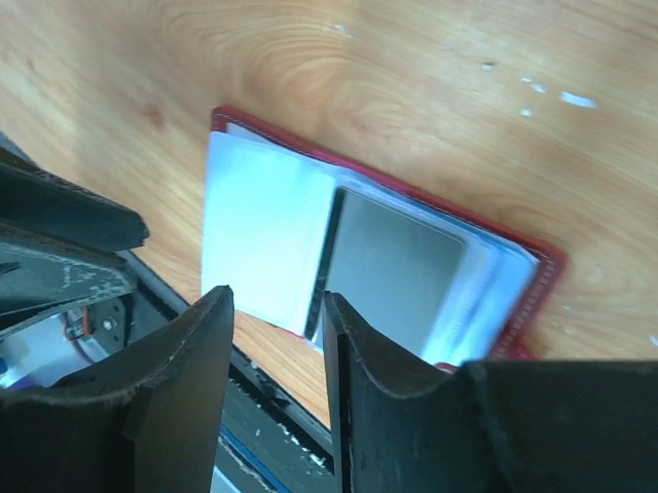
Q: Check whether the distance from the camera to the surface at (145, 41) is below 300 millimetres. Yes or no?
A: Yes.
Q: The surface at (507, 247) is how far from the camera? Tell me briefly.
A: Around 150 millimetres.
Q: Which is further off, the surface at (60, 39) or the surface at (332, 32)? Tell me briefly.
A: I'd go with the surface at (60, 39).
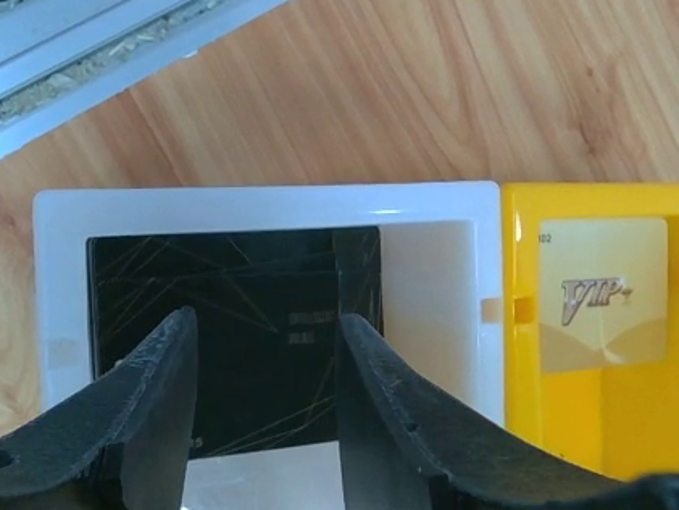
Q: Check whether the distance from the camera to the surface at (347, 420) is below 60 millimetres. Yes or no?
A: No.
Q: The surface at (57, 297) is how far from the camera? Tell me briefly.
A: Around 145 millimetres.
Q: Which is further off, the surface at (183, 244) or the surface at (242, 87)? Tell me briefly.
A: I'd go with the surface at (242, 87).
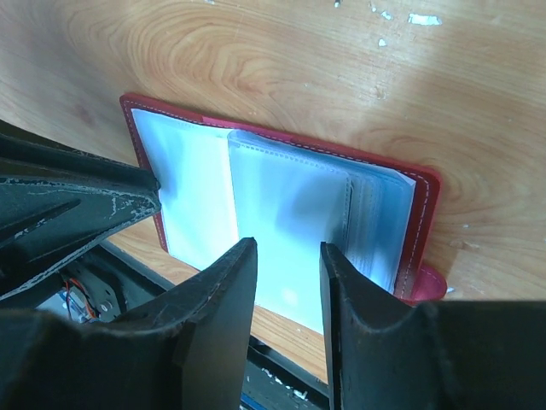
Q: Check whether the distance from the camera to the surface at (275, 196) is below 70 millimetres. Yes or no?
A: No.
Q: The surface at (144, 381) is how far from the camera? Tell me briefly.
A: Around 56 millimetres.
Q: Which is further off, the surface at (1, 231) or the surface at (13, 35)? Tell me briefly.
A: I'd go with the surface at (13, 35).
